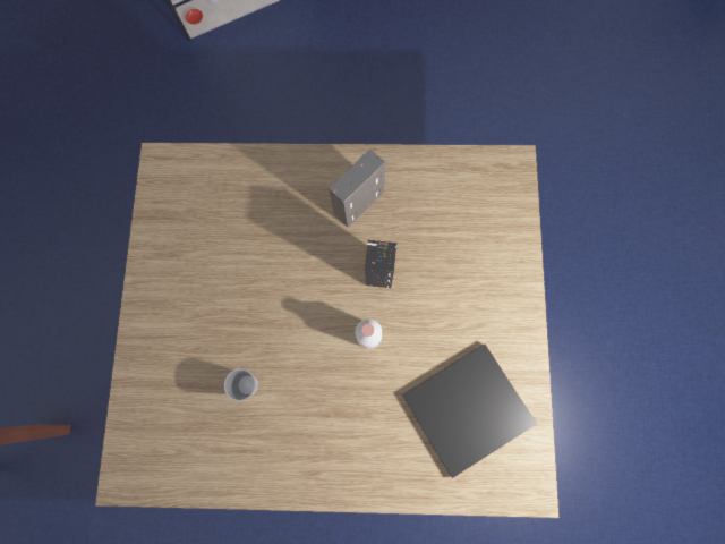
Operator: Could you work out the distance between the cup located at column 240, row 384 and the box located at column 358, row 187? (Unit: meters) Roughly is fine. Leave out the unit.
Robot: 0.6
Operator: Now determine: pixel column 128, row 206 or the cup located at column 240, row 384, which is farther from the camera?
Robot: pixel column 128, row 206
Operator: Estimate depth: the bottle located at column 368, row 333. (Unit: meters) Roughly is fine. Leave out the unit.
Robot: 1.2
